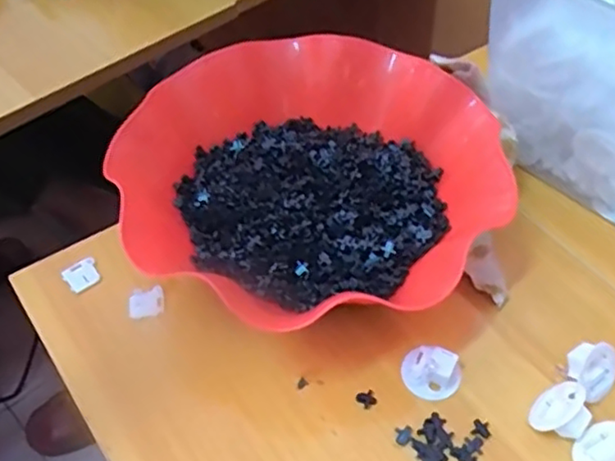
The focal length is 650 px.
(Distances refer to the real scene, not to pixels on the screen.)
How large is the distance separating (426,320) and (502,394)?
0.191 ft

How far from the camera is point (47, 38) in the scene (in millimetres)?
558

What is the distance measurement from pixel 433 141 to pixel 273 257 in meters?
0.13

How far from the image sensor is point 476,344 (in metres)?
0.36

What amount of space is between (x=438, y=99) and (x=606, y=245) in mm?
144

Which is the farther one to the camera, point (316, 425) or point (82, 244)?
point (82, 244)

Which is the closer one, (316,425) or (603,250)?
(316,425)

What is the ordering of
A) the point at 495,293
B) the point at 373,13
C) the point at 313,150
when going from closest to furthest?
the point at 495,293
the point at 313,150
the point at 373,13

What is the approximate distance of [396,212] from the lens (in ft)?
1.31

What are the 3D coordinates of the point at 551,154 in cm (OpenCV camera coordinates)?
(16.1, -5.0, 42.3)

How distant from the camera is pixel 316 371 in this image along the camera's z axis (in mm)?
356

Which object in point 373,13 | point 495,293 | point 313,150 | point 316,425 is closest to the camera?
point 316,425

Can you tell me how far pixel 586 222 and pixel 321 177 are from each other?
0.18 m

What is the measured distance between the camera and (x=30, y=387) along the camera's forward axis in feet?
2.75

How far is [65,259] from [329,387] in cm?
17.8

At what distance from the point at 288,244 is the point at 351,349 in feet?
0.23

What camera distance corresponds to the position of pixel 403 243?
37.8 centimetres

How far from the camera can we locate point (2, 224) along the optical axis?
94.2 cm

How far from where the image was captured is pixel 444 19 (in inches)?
30.89

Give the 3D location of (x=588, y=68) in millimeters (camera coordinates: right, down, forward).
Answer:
(164, -95, 376)

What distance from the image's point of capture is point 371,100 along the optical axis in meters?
0.43

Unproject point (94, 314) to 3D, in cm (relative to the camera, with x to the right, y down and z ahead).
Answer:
(-12.5, 5.0, 38.4)

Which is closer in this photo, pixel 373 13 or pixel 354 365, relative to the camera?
pixel 354 365
